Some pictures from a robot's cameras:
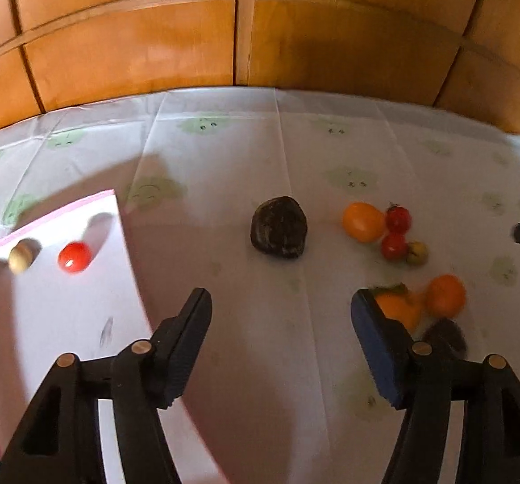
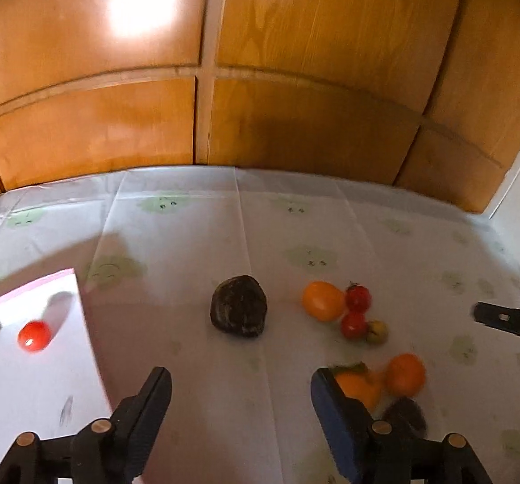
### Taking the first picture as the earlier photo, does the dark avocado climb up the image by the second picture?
no

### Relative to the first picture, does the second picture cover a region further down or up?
up

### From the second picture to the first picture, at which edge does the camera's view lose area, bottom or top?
top

